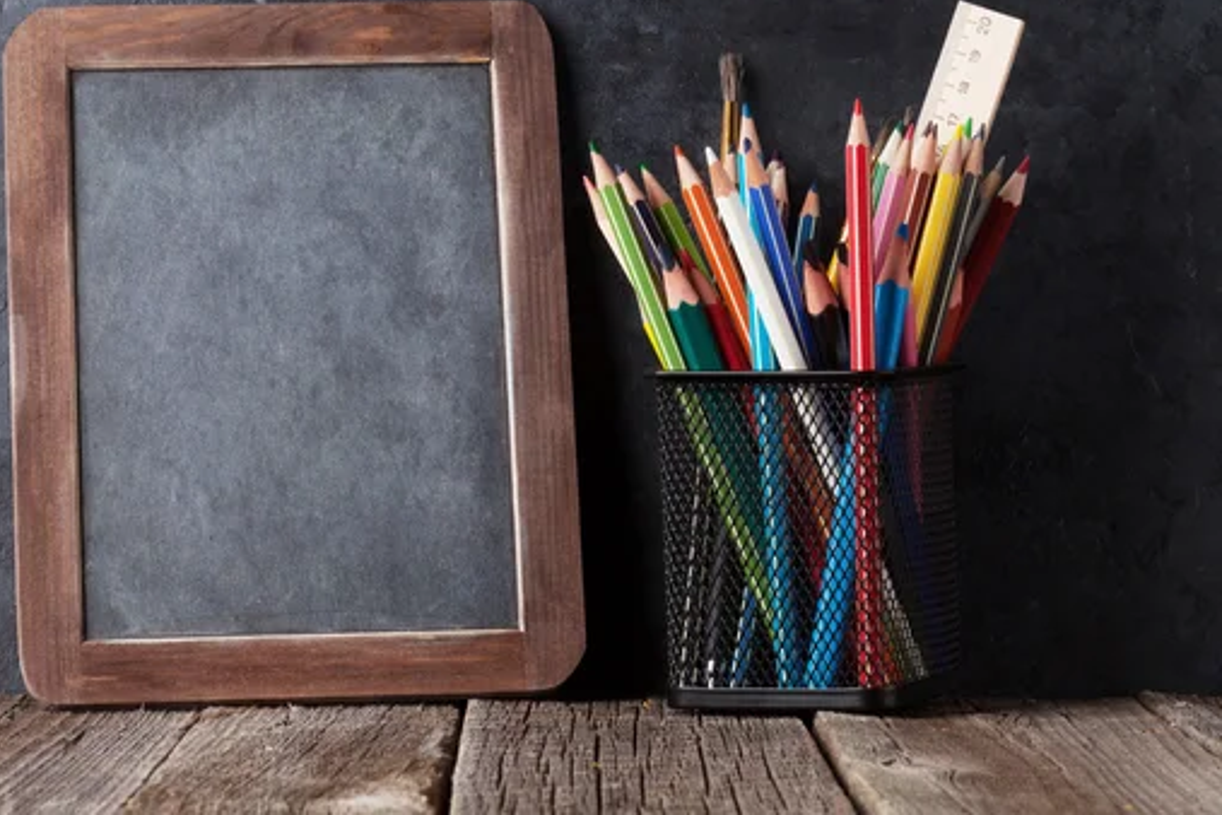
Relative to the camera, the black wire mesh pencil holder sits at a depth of thirty-one inches.
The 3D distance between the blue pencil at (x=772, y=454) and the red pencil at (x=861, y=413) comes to one inch.
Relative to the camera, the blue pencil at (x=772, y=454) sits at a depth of thirty-one inches.
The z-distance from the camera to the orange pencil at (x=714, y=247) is thirty-two inches.
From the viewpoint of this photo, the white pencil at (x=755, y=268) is thirty-one inches away.
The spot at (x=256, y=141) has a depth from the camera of thirty-four inches.
